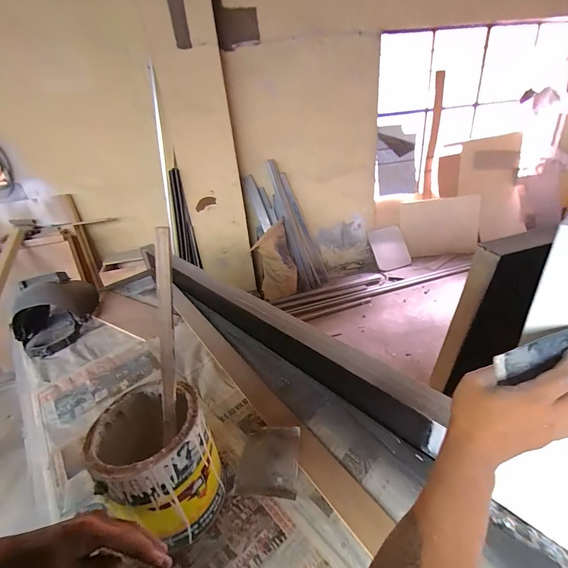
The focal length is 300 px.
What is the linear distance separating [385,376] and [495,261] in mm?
843

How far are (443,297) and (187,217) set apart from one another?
2151 millimetres

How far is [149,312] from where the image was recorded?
1.103 metres

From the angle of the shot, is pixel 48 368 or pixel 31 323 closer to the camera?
pixel 48 368

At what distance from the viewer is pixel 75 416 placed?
0.721m

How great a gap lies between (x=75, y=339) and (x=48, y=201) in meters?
1.806

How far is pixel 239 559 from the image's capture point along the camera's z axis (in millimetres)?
449

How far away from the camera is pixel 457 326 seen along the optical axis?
1260 mm

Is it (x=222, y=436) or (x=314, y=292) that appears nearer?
(x=222, y=436)

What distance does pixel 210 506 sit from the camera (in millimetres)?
496

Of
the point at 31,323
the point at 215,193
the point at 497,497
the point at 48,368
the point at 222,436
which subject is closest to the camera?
the point at 497,497

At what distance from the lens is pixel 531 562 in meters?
0.415

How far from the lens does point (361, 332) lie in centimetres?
216.1

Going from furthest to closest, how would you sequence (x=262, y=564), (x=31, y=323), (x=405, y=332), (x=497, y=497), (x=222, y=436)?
(x=405, y=332) → (x=31, y=323) → (x=222, y=436) → (x=497, y=497) → (x=262, y=564)

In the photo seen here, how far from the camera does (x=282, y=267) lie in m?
2.484

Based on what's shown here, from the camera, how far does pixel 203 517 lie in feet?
1.592

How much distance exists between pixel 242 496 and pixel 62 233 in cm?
233.9

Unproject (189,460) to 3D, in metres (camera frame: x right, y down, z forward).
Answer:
(-0.134, 0.252, 0.428)

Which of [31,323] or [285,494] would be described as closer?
[285,494]

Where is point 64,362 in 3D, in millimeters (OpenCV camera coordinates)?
(-657, 237, 901)

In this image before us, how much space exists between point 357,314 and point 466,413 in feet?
6.811

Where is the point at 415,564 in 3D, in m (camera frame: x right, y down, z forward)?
(0.106, 0.225, 0.242)
